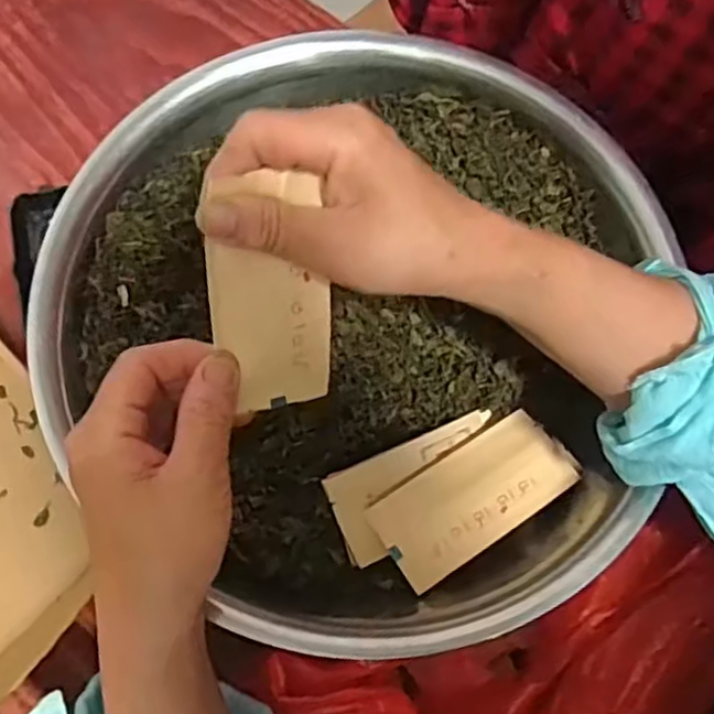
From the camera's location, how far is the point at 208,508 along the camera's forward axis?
300 mm

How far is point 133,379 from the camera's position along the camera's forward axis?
0.31 m

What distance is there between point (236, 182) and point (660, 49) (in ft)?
0.76

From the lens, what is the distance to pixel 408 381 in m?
0.42

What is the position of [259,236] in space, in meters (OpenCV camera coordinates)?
(-0.039, -0.048, 0.297)

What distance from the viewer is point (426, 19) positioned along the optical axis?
495mm

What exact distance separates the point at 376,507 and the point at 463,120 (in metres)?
0.23

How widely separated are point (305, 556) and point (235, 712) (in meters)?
0.08

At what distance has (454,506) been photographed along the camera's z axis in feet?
1.34

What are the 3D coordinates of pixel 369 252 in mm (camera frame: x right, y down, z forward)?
(5, -41, 297)

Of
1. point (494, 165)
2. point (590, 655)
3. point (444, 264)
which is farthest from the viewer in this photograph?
point (494, 165)

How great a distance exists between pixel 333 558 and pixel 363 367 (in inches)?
4.14

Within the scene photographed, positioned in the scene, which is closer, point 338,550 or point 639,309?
point 639,309

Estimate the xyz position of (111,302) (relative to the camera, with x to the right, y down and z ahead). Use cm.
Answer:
(-13.2, -2.9, 40.3)

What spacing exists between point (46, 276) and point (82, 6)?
0.952 feet

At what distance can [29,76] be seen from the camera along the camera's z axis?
549mm

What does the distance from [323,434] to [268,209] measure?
0.16 meters

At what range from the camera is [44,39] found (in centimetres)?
55.8

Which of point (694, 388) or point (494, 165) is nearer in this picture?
point (694, 388)

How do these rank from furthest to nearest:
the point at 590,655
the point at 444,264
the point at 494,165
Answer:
the point at 494,165 → the point at 590,655 → the point at 444,264

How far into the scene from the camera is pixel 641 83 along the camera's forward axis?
406mm

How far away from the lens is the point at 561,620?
1.261ft

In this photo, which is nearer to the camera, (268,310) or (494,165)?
(268,310)
